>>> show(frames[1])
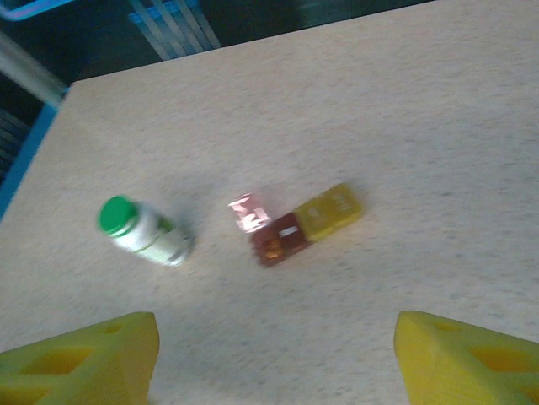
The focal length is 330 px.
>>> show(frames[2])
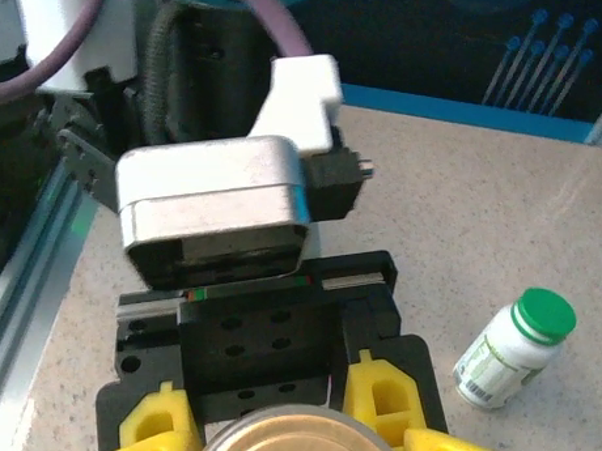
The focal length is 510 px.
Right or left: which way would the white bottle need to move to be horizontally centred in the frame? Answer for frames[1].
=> right
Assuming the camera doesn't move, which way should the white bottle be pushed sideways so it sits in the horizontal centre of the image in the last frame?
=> left
